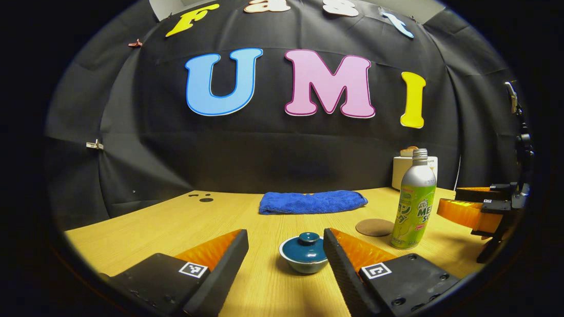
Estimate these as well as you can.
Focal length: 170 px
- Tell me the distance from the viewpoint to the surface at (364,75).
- 53.0 centimetres
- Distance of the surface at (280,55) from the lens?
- 54.2 centimetres
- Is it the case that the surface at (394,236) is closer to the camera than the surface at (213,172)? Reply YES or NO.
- YES
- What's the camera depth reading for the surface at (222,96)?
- 55.2 centimetres
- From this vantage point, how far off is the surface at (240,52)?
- 53.5 centimetres
